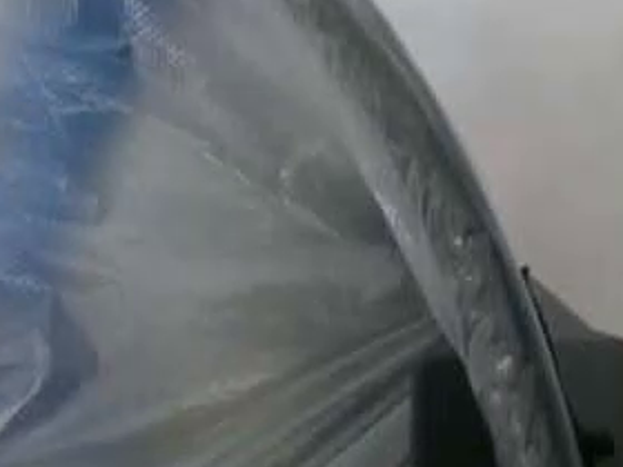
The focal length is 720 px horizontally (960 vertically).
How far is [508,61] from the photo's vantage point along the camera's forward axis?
0.35 metres

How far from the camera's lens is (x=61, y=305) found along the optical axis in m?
0.18

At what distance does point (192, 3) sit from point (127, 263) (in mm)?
54

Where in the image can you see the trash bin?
(441, 239)

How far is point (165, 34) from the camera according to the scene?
6.01 inches

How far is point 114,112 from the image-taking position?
0.17 metres

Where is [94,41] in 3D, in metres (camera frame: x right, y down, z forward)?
(-0.043, -0.029, 0.158)

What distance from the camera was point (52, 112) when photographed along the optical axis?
167mm

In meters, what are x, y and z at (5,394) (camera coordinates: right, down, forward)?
(-0.071, 0.029, 0.181)

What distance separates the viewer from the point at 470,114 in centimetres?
35.7

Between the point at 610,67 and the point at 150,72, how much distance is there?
0.867 feet

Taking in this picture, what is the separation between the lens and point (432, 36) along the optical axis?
0.34 metres

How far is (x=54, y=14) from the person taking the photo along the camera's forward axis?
0.16 meters
